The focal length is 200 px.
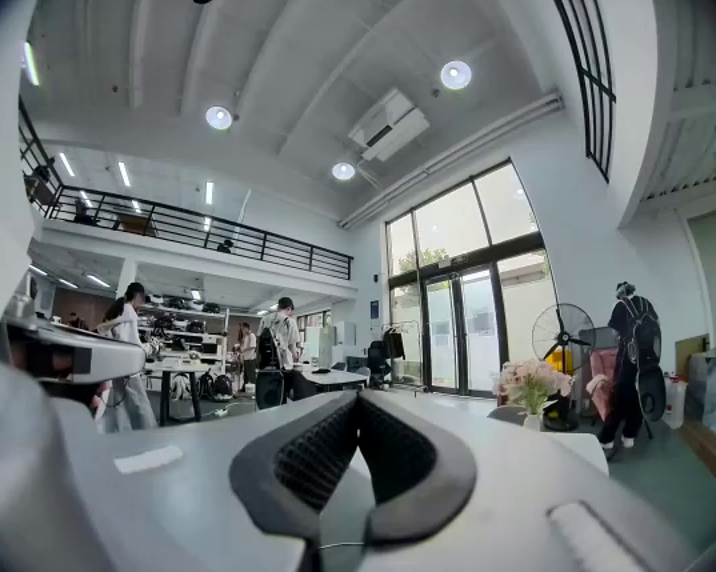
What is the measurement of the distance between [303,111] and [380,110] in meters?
1.92

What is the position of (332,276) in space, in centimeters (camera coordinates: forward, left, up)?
(548.8, 69.7, 25.8)

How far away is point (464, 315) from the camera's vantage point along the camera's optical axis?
369.7cm

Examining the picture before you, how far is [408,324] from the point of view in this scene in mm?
4614

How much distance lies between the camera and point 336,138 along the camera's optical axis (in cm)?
439.9

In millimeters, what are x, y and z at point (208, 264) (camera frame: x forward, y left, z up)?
(3526, 3022, 446)

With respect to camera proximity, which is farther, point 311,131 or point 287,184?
point 287,184

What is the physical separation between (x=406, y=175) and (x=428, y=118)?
1459 mm

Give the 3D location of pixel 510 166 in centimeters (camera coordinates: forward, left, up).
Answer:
(326.6, -316.4, 252.1)

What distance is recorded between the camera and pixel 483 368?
10.531ft

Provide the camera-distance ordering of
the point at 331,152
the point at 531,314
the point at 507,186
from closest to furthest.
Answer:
the point at 531,314
the point at 507,186
the point at 331,152

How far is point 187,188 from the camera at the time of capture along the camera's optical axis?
4716 mm

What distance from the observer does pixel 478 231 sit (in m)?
3.72

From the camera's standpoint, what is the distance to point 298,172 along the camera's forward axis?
5383mm

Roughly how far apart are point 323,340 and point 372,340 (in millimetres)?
1759

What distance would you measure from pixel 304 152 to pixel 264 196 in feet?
5.24

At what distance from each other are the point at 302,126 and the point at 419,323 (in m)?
5.44

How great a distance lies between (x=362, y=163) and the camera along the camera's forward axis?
191.93 inches

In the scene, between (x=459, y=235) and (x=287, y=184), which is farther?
(x=287, y=184)

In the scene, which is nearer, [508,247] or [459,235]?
[508,247]

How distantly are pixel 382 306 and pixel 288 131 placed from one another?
5105 mm

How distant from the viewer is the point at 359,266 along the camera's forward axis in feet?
19.80

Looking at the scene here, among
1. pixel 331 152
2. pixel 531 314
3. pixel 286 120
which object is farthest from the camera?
pixel 331 152
